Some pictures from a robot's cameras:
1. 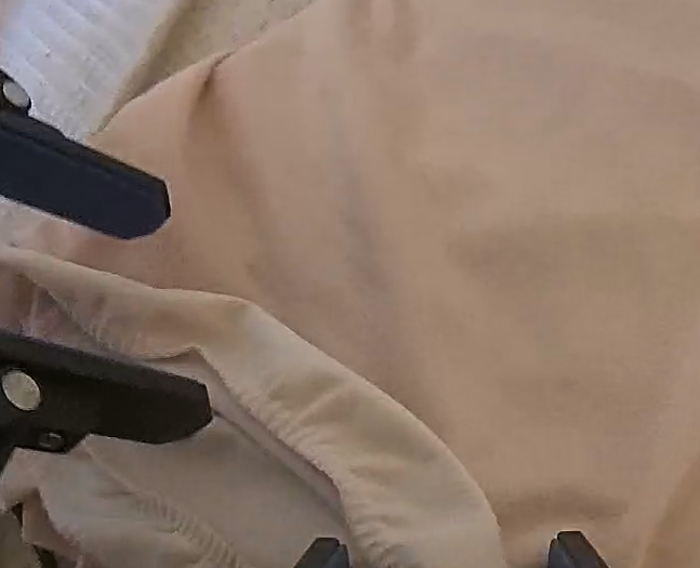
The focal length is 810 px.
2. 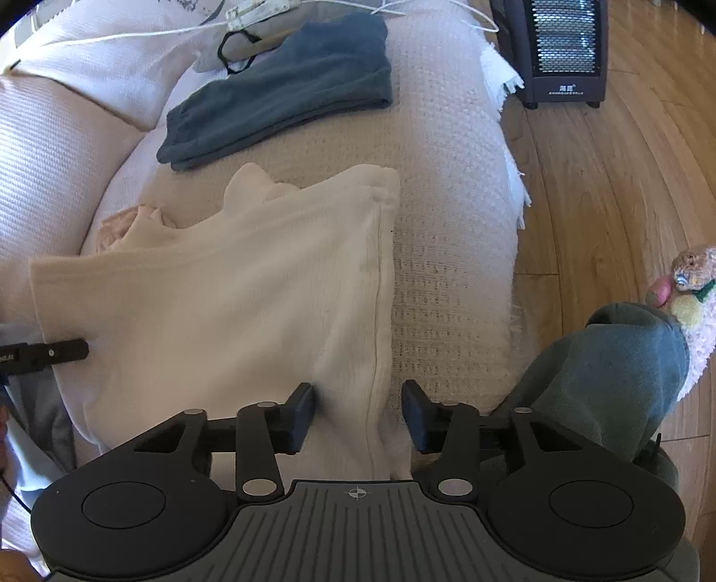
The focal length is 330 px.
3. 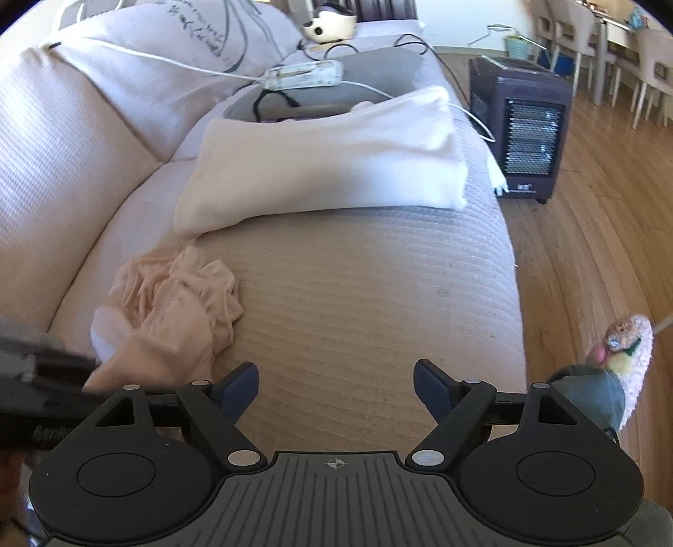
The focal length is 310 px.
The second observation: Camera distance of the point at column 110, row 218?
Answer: approximately 32.9 cm
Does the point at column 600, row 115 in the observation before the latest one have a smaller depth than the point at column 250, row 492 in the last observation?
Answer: no
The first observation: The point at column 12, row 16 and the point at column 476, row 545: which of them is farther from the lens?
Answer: the point at column 12, row 16
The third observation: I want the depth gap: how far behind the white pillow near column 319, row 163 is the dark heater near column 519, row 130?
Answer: approximately 37.2 cm
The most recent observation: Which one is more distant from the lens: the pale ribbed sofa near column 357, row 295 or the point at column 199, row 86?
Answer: the point at column 199, row 86
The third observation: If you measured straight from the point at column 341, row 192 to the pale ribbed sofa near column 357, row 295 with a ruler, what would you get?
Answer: approximately 10.3 cm
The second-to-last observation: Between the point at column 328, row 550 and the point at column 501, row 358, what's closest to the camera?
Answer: the point at column 328, row 550
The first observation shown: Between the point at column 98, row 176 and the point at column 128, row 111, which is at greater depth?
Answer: the point at column 128, row 111
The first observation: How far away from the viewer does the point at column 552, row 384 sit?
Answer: approximately 17.7 cm
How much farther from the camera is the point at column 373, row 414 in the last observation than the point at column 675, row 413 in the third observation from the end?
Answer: 5.0 cm
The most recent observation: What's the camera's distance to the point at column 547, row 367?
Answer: approximately 56.3 cm
